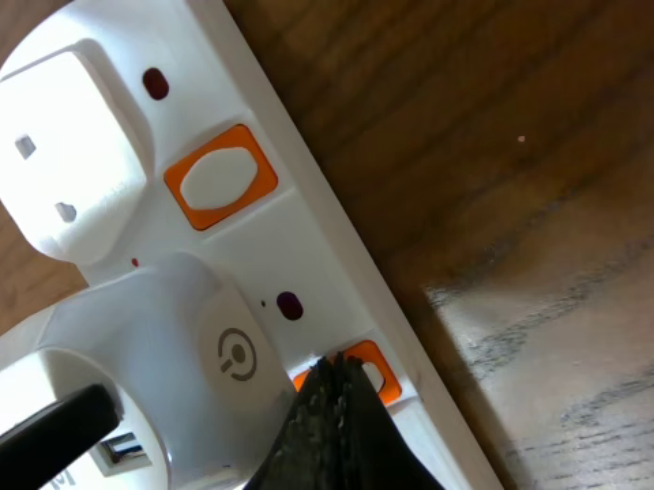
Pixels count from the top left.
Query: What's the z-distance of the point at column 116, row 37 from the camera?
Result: 91 millimetres
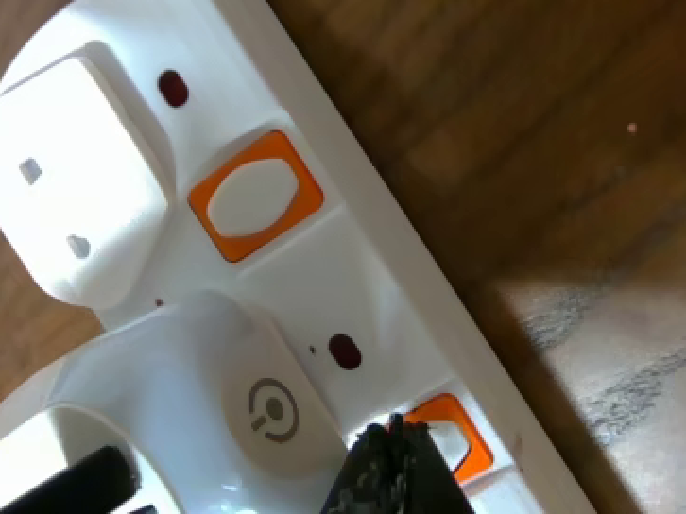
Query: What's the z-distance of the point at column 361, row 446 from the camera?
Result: 92 millimetres
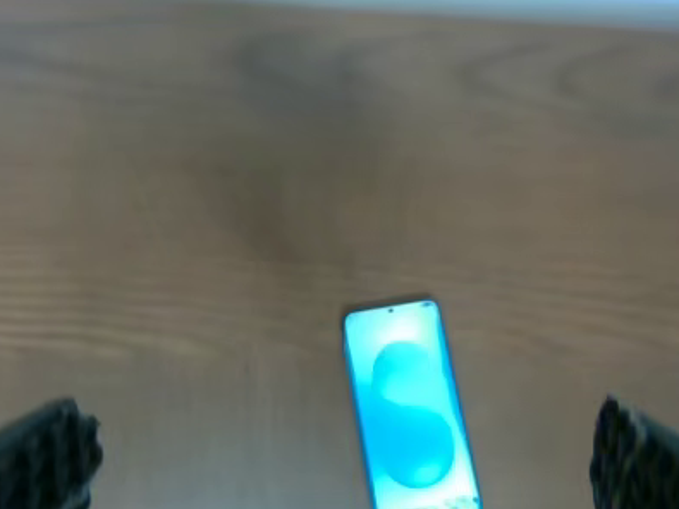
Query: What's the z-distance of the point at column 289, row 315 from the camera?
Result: 417 millimetres
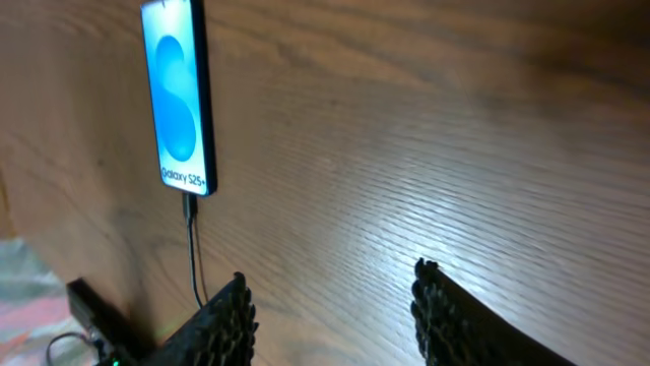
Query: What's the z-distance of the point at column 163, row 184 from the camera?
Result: 328 millimetres
